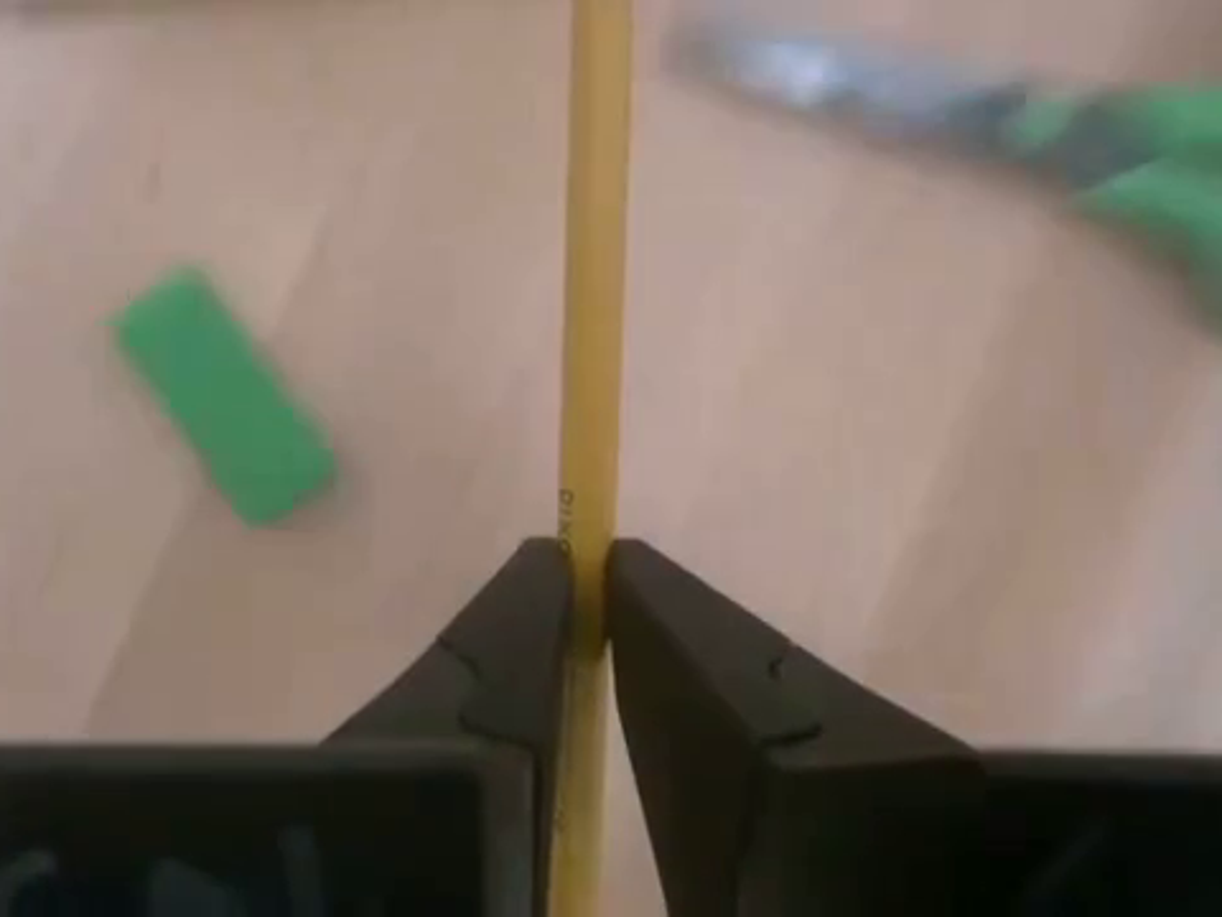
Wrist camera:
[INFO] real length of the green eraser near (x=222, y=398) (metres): 0.052
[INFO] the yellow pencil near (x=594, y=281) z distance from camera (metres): 0.103
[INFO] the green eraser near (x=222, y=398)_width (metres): 0.022
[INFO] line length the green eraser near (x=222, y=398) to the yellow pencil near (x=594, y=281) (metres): 0.087
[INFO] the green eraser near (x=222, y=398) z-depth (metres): 0.160
